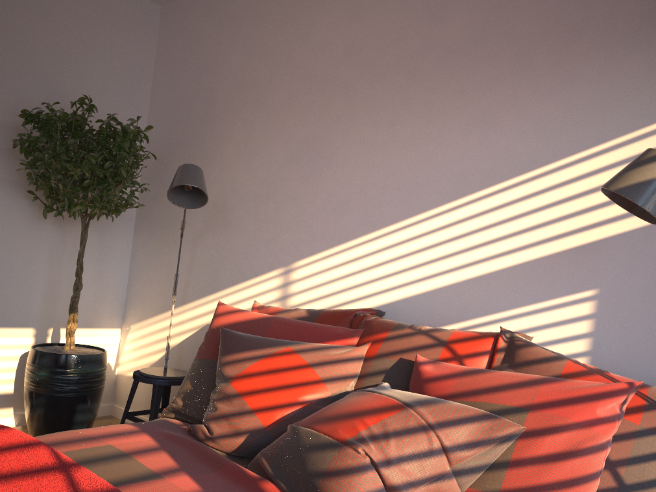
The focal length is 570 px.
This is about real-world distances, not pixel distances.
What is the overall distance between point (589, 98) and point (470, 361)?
1119 millimetres

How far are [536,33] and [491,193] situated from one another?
2.23ft

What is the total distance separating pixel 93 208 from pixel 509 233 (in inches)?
88.4

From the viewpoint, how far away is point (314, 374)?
209cm

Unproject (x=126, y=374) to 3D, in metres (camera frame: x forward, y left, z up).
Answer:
(3.95, 1.40, -0.90)

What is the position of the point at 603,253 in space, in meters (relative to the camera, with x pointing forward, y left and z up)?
(2.16, -1.03, -0.03)

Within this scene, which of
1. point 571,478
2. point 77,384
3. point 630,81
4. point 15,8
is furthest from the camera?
point 15,8

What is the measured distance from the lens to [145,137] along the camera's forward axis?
3.39m

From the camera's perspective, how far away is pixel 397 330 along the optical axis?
7.65ft

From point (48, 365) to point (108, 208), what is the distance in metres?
0.94

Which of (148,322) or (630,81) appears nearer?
(630,81)

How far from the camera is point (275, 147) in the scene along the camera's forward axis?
3301mm

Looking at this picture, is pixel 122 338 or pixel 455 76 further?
pixel 122 338

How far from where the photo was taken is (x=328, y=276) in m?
2.95

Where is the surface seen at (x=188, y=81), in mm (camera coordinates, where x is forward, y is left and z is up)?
(3879, 924, 1087)

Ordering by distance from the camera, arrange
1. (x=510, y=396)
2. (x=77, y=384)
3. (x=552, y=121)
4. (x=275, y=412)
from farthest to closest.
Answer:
1. (x=77, y=384)
2. (x=552, y=121)
3. (x=275, y=412)
4. (x=510, y=396)

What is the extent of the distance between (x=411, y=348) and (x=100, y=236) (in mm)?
2544

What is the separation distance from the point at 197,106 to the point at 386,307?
6.44 ft

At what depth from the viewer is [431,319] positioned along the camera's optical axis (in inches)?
101

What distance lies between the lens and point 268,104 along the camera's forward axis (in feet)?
11.1

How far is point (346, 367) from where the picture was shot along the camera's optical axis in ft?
7.05

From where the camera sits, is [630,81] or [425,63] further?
[425,63]

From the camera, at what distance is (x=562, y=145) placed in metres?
2.31
